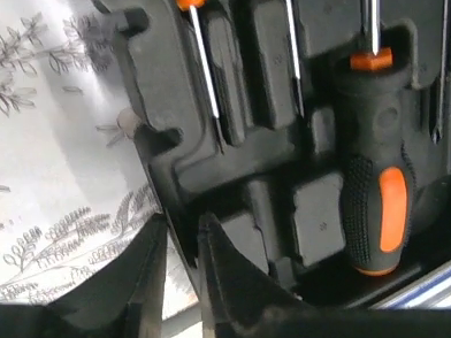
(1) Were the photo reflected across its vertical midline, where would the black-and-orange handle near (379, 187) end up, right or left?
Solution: left
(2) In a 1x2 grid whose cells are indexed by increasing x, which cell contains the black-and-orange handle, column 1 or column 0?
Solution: column 1
